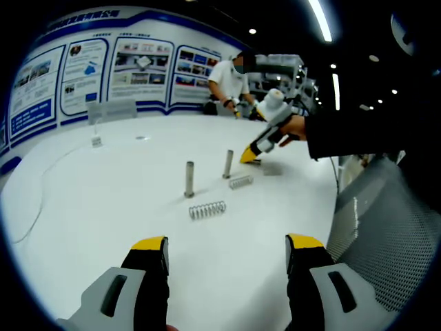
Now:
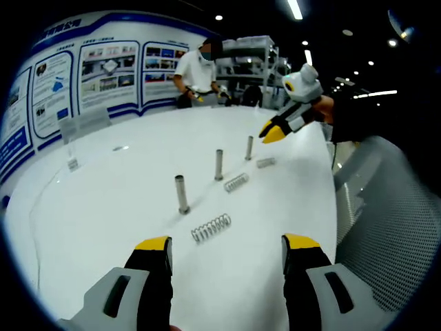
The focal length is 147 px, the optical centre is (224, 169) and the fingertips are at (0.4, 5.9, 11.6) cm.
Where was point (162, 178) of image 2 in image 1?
[175, 168]
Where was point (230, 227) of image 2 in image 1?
[225, 214]
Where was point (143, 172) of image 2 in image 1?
[159, 159]
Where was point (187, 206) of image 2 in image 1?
[192, 191]
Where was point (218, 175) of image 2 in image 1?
[226, 173]
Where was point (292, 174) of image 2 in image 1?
[294, 184]
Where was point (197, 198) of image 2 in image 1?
[203, 188]
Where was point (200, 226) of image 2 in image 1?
[198, 205]
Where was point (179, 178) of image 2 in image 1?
[190, 164]
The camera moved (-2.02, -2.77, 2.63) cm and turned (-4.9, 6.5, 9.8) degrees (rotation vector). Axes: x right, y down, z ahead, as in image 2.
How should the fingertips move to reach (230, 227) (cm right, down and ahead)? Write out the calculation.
Match in image 1: (225, 214)
Lens distortion: small
With the camera's turn undone = (225, 214) rotated by (4.9, -6.5, -9.8) degrees = (215, 201)
Disparity in y = 201 − 227 = -26 px
Pixels from centre = 201 − 169 = 32 px
Depth = (focal length × move down − pixels from centre × move ahead) / disparity = (147 × (-2.77) − 32 × 2.63) / (-26) = (-407.19 − 84.16) / (-26) = -491.35 / (-26) = 18.9 cm
Right of the camera ≈ 0.8 cm
Down from the camera ≈ 7.9 cm
Offset = (right, down, depth) − fingertips = (0.8, 7.9, 18.9) − (0.4, 5.9, 11.6) = (0.4, 2.0, 7.3) cm
Between the fingers? no
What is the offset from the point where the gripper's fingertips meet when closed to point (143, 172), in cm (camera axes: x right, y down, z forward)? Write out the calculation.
Match in image 1: (159, 159)
Lens distortion: large, but it mostly cancels out here
With the camera's turn undone = (159, 159) rotated by (4.9, -6.5, -9.8) degrees = (136, 159)
Disparity in y = 159 − 172 = -13 px
Pixels from centre = 159 − 169 = -10 px
Depth = (focal length × move down − pixels from centre × move ahead) / disparity = (147 × (-2.77) − (-10) × 2.63) / (-13) = (-407.19 − (-26.3)) / (-13) = -380.89 / (-13) = 29.3 cm
Right of the camera ≈ -18.1 cm
Down from the camera ≈ 0.5 cm
Offset = (right, down, depth) − fingertips = (-18.1, 0.5, 29.3) − (0.4, 5.9, 11.6) = (-18.5, -5.4, 17.7) cm
Between the fingers? no
